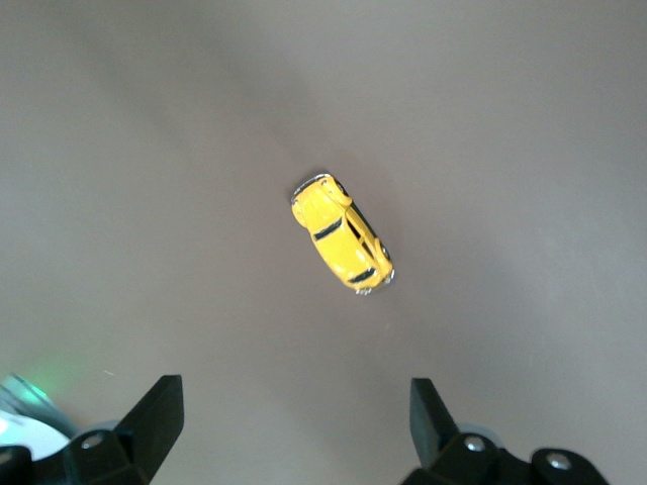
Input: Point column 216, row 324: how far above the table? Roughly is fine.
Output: around 0mm
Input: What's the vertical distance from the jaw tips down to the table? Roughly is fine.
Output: around 201mm
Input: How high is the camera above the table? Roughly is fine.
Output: around 328mm
